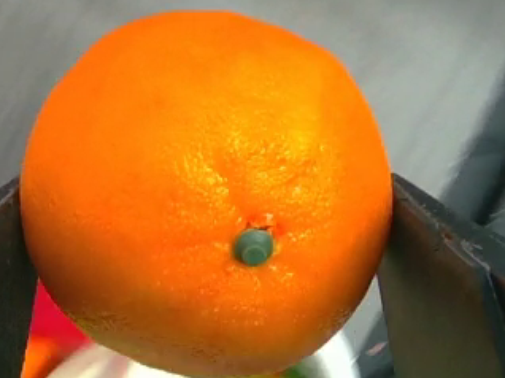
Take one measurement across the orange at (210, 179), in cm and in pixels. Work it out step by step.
True span ≈ 7.0 cm
Edges: (146, 364), (265, 23)
Span in the image = √((265 - 146)² + (364 - 23)²) = 361 px
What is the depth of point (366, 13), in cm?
42.9
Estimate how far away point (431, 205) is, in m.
0.120
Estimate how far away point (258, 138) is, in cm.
10.8
